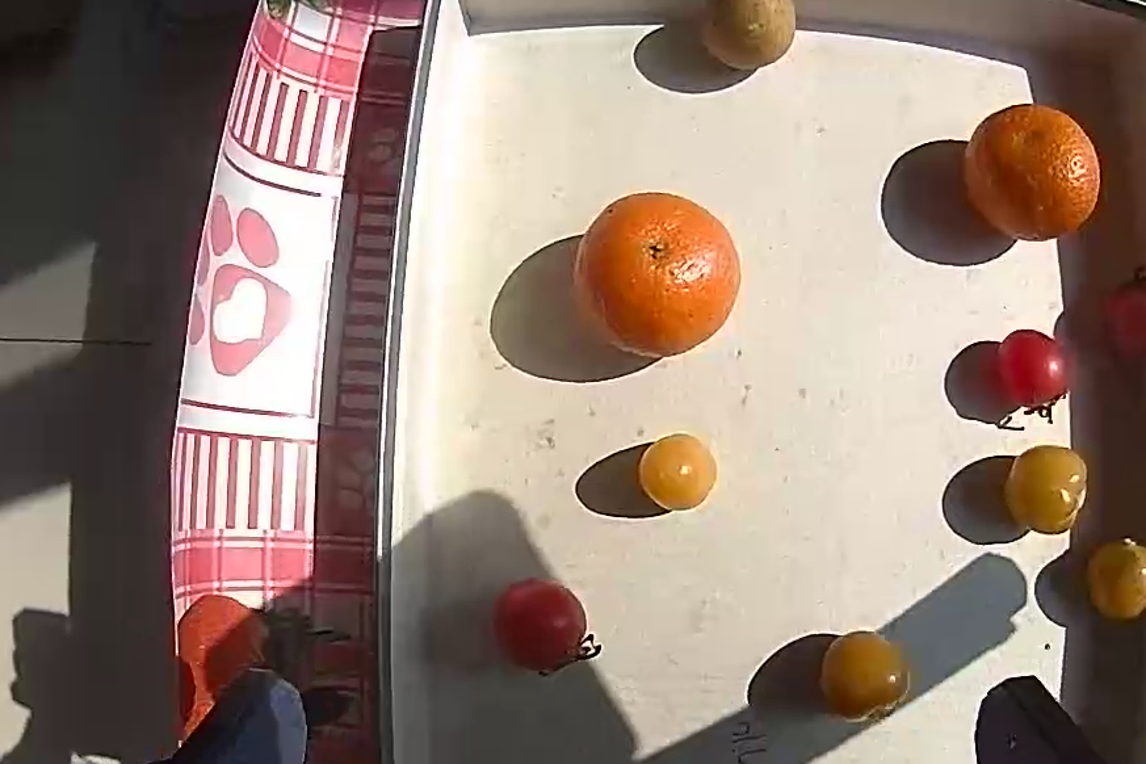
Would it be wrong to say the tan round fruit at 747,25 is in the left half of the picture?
yes
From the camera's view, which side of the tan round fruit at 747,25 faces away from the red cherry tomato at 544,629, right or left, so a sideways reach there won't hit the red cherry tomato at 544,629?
right
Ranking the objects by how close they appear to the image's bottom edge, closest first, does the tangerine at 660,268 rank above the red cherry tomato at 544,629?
no
